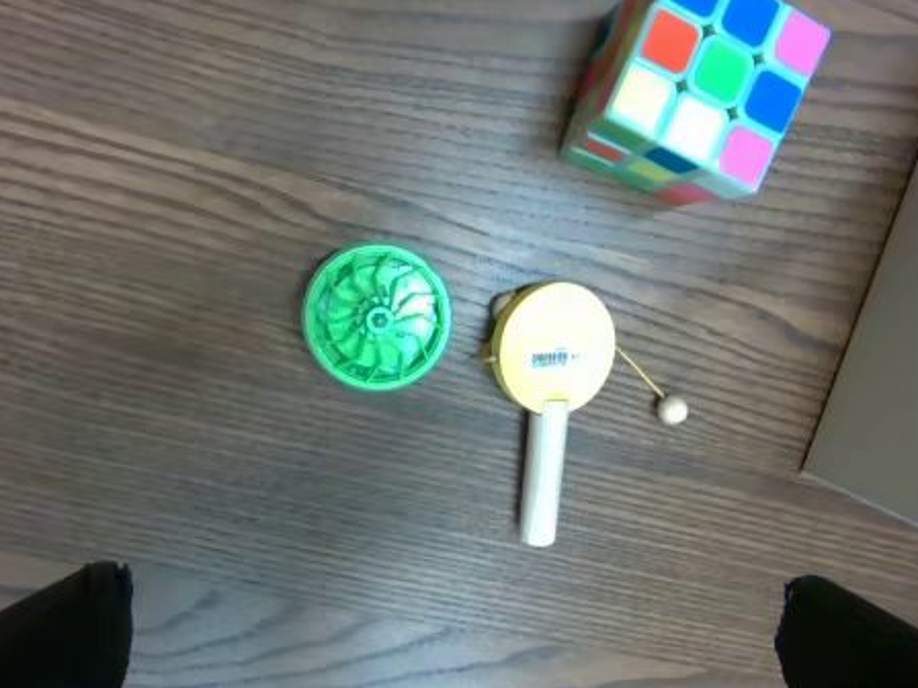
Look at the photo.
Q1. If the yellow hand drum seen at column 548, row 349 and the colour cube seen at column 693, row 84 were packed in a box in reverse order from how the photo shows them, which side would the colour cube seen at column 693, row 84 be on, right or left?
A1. left

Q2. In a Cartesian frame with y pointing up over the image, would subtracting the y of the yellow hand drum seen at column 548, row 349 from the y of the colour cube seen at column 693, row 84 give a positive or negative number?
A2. positive

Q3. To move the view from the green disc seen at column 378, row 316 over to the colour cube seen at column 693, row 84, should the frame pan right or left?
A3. right

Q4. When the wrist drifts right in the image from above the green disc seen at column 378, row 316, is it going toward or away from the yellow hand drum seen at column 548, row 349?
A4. toward

